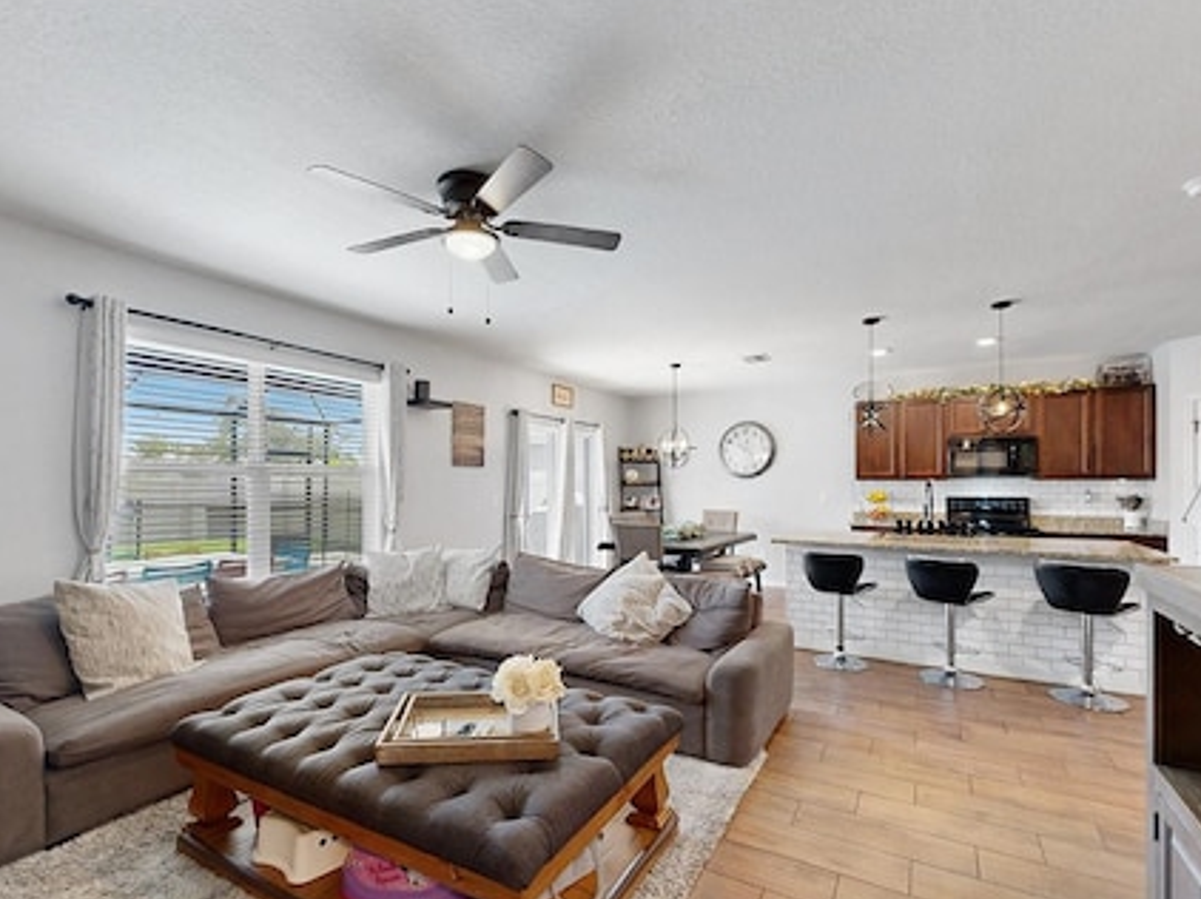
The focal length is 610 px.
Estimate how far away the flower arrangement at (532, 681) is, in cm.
188.1
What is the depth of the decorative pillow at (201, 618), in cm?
306.6
